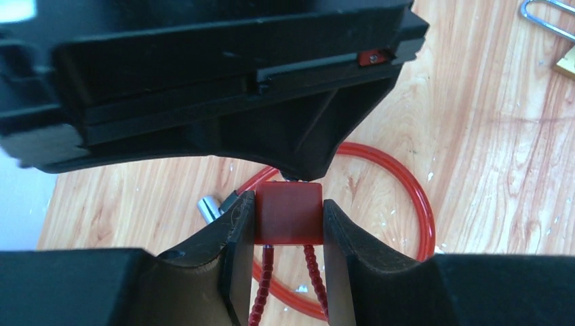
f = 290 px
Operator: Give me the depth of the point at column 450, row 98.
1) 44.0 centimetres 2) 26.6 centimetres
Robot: 2) 26.6 centimetres
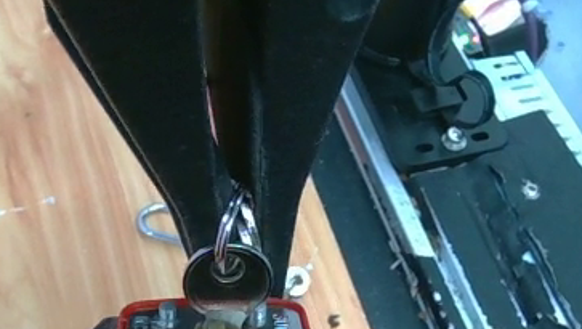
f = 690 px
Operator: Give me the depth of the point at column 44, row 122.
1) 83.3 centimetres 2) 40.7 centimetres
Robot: 2) 40.7 centimetres
